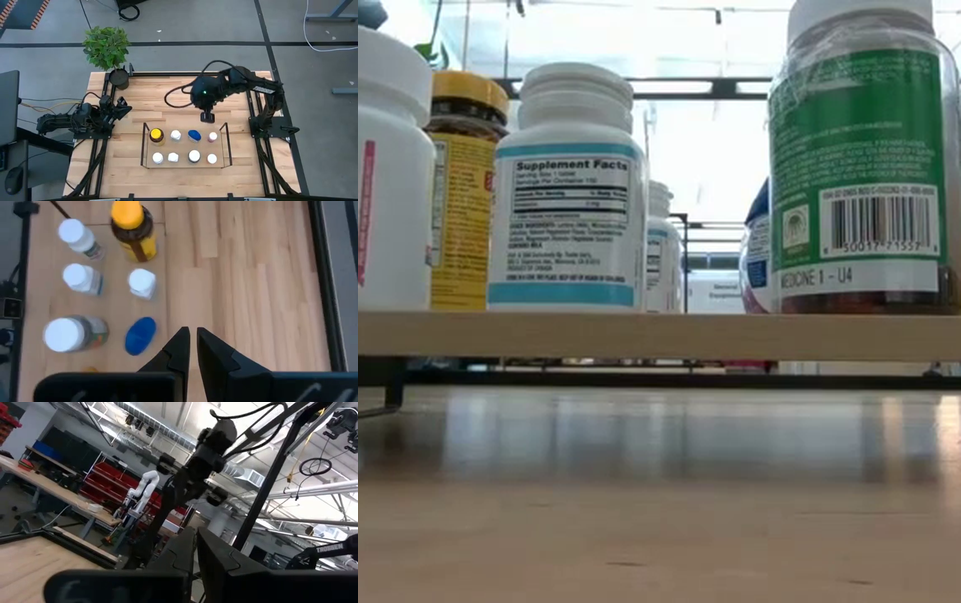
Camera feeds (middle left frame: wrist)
How long is the blue cap seen at (140, 335), measured along its longest visible side?
69 mm
how wide the blue cap seen at (140, 335) is?
41 mm
